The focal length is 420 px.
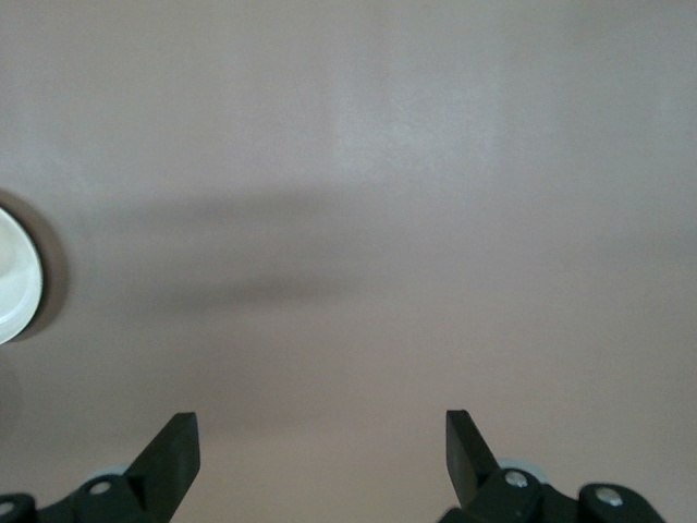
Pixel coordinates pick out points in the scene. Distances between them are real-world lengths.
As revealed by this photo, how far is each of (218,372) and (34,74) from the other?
0.402 metres

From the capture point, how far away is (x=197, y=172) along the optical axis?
0.491m

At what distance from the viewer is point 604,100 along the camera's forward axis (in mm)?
486

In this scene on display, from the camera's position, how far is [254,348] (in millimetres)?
541

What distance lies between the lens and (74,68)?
46.3cm

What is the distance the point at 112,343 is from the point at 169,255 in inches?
5.57

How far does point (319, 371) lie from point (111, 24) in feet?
1.531

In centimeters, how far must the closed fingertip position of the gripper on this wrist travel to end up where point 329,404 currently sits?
41.8

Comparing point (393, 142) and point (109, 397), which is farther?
point (109, 397)

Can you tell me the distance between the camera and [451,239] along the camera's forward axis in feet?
1.697

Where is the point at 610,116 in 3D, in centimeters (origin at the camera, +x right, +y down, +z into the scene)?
(30.4, -17.3, 49.0)

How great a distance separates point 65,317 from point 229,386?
0.221 m

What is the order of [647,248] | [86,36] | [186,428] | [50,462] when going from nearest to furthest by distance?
[186,428]
[86,36]
[647,248]
[50,462]

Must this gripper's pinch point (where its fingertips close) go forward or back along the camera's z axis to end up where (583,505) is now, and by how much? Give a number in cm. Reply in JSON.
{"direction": "back", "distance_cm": 6.8}

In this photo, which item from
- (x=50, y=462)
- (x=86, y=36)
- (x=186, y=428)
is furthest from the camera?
(x=50, y=462)

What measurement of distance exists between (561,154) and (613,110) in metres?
0.076

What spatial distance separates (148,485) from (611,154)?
566mm

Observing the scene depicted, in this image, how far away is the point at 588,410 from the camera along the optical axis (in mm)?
575

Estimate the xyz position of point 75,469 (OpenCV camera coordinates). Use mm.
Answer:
(-377, 282, 571)

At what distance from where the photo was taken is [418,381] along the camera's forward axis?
1.829 feet

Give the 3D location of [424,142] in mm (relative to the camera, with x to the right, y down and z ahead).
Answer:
(85, -141, 491)

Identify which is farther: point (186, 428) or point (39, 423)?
point (39, 423)

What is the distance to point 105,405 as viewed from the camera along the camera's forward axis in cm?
55.2

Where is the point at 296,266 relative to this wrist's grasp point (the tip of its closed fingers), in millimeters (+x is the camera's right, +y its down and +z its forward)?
(-56, -56, 355)

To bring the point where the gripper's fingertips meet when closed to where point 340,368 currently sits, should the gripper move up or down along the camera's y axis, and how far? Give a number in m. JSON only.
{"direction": "down", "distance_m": 0.078}

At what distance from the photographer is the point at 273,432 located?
567mm

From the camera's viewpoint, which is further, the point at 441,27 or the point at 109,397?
the point at 109,397
